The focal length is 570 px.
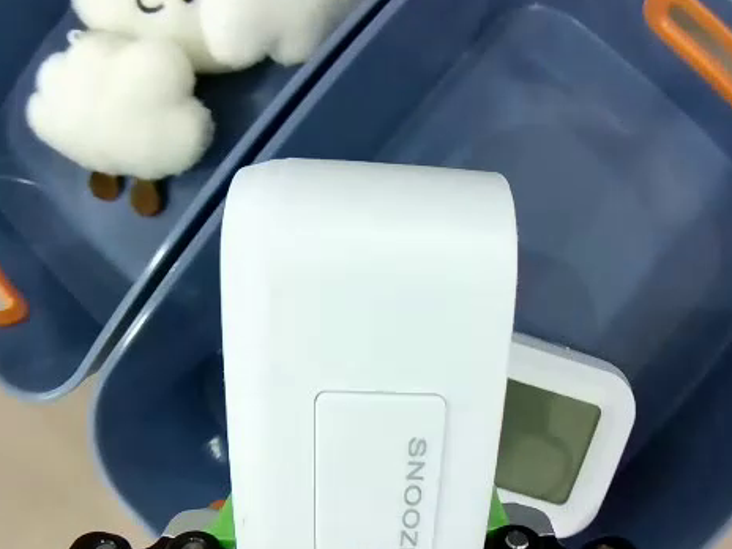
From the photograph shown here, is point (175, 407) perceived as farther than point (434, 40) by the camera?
Yes

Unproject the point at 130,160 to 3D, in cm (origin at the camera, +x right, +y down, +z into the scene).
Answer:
(-10.2, -5.1, 23.2)

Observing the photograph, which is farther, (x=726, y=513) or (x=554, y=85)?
(x=554, y=85)

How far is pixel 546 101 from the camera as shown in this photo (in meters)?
0.248

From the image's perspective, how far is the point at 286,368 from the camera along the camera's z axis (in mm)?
88

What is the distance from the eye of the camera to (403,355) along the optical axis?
8.8cm

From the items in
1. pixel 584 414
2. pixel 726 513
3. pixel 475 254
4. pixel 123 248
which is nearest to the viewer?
pixel 475 254

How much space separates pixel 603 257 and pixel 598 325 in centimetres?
3.1

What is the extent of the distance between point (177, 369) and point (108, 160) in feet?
0.327

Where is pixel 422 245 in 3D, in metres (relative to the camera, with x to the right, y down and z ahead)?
(0.008, -0.004, 0.086)

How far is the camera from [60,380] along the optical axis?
208 mm

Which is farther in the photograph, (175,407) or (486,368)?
(175,407)

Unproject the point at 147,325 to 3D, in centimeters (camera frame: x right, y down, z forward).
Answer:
(-7.5, 1.7, 18.5)

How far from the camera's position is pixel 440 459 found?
9.1cm

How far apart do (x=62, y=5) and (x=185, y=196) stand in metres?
0.147

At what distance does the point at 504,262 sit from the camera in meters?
0.087

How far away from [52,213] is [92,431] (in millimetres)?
159

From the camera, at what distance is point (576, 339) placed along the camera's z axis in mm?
246

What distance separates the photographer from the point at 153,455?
0.705ft

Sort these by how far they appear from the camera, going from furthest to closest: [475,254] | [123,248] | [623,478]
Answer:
[123,248]
[623,478]
[475,254]

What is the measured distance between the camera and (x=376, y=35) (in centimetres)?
17.3

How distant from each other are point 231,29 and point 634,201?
189mm

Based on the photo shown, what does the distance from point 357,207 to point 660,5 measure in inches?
6.96
